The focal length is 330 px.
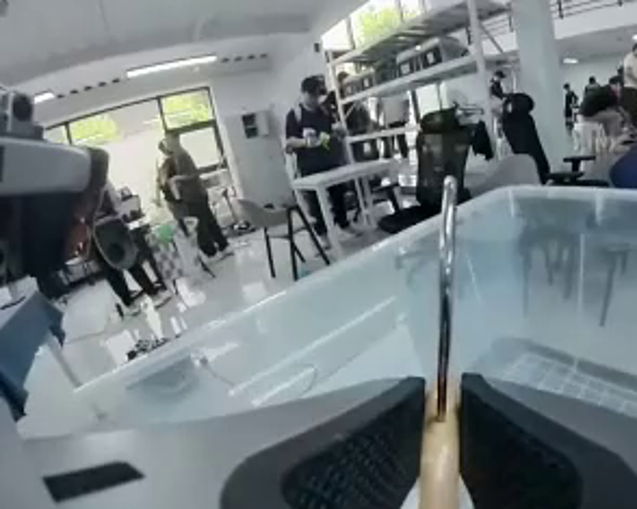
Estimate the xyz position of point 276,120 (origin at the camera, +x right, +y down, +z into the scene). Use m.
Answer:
(-0.861, -2.377, 5.890)

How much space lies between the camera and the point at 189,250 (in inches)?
147.10

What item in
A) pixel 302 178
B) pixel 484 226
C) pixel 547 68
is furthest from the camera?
pixel 302 178

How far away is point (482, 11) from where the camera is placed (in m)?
1.845

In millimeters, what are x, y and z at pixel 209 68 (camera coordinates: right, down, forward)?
(-2097, -3106, 5471)

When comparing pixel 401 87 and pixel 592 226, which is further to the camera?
pixel 401 87

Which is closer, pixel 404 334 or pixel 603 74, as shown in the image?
pixel 404 334

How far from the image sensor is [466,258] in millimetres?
380

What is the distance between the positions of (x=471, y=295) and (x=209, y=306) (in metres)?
2.946

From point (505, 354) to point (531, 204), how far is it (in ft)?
0.818

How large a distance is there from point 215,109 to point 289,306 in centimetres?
628.0

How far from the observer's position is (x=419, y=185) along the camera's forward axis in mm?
2307

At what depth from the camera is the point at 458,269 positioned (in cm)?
37.7

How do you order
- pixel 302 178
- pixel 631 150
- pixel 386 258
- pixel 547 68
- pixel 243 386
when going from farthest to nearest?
1. pixel 302 178
2. pixel 547 68
3. pixel 631 150
4. pixel 386 258
5. pixel 243 386

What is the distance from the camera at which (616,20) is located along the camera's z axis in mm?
3684

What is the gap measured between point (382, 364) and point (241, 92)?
6.360 m

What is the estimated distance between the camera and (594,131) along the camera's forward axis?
2880 millimetres

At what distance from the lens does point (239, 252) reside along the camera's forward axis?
4.269 metres

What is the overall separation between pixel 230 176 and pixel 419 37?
169.93 inches

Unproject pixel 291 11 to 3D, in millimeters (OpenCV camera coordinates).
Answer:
(-597, -3161, 3885)

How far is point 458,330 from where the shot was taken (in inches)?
15.68

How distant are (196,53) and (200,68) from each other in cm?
82.9

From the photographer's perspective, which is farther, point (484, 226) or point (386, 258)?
point (484, 226)
